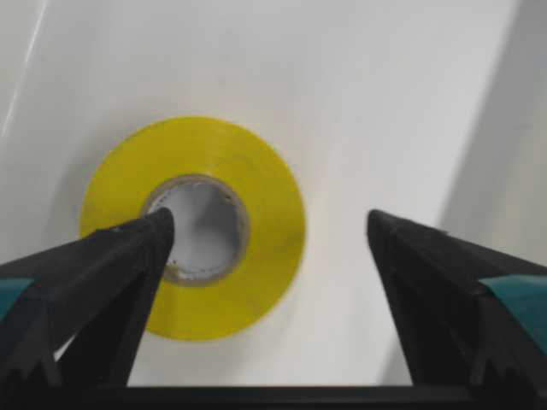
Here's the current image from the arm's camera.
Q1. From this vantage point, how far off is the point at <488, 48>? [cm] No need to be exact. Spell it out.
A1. Twenty centimetres

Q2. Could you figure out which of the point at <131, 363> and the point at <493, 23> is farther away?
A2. The point at <493, 23>

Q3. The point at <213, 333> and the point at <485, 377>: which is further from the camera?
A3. The point at <213, 333>

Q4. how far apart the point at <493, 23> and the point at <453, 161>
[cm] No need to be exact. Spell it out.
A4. Five centimetres

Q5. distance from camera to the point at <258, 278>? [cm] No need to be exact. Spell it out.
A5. Eighteen centimetres

